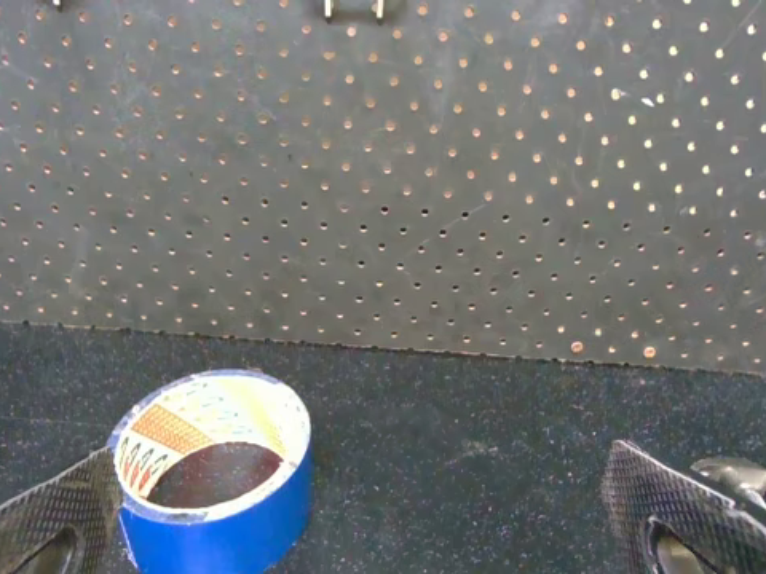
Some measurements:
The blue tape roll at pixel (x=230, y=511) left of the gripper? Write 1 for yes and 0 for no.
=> 1
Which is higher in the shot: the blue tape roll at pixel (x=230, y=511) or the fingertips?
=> the fingertips
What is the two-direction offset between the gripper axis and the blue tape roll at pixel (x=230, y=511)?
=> 5.3 cm left; 9.7 cm down
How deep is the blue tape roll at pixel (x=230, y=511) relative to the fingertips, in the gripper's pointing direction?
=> ~6.4 cm
